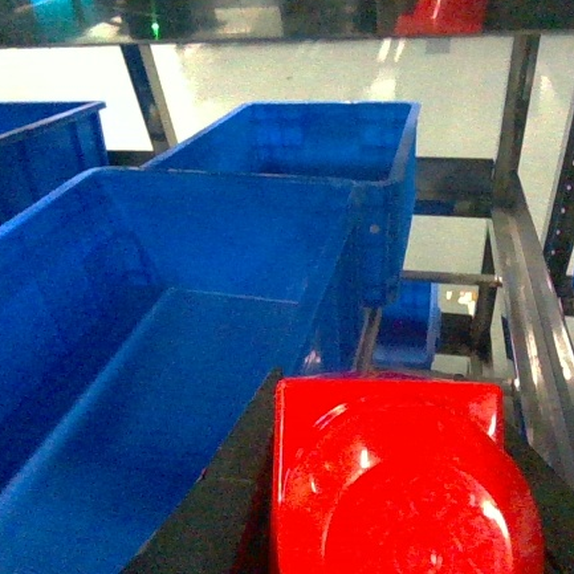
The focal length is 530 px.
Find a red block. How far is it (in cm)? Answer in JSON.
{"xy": [395, 481], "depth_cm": 6.4}
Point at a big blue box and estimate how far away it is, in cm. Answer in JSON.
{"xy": [44, 322], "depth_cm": 54.7}
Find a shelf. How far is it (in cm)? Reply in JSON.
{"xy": [534, 283], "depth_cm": 68.4}
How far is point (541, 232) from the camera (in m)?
0.997
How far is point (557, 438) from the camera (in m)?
0.487
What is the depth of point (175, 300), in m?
0.652
